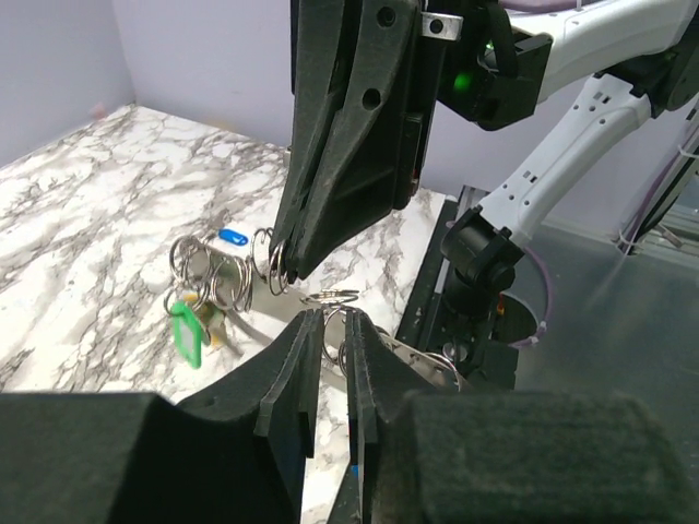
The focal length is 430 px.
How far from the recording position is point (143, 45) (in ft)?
2.798

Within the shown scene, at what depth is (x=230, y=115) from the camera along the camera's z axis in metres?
0.890

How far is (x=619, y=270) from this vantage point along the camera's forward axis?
69.8 centimetres

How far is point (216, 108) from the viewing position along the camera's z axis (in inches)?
35.05

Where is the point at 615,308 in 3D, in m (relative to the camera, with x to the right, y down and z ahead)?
(0.391, 0.061, 0.633)

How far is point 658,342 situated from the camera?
0.594 metres

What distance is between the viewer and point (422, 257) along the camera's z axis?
672 millimetres

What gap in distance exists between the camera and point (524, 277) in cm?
66.3

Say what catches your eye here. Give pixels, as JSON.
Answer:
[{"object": "keys", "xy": [189, 328]}]

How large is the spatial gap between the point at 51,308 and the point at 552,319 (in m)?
0.658

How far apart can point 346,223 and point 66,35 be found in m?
0.836

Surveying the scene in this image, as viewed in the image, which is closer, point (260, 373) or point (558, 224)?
point (260, 373)

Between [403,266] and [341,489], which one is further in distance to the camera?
[403,266]

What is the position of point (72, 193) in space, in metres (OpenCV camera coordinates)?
(-0.451, -0.118, 0.681)

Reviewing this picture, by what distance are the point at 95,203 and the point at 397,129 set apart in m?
0.633

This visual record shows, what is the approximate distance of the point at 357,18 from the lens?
0.184 m

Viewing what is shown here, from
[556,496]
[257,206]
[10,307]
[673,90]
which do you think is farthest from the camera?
[257,206]

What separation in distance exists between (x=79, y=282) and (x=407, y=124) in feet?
1.723
